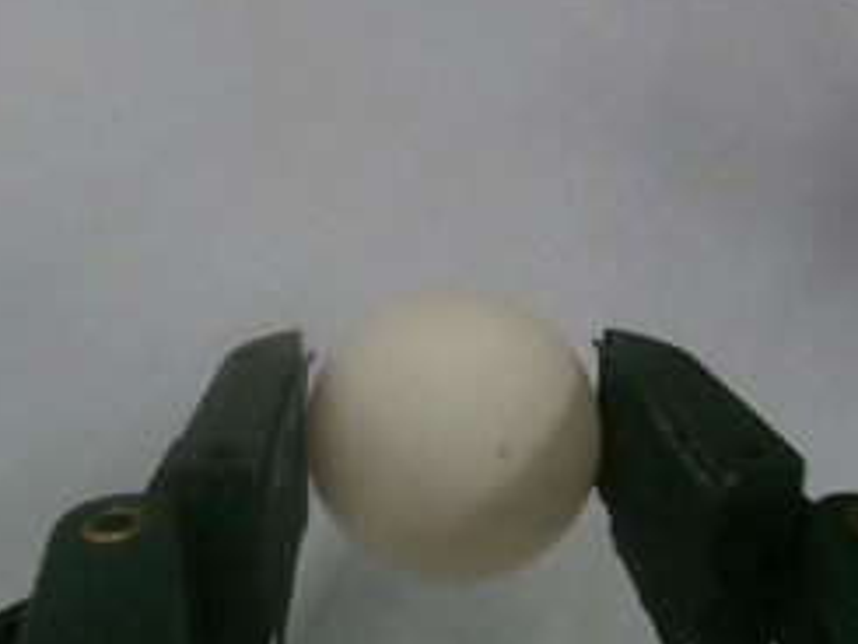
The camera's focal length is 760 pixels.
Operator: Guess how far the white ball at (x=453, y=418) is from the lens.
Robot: 3.0 inches.
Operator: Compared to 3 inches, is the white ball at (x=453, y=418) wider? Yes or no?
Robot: No.
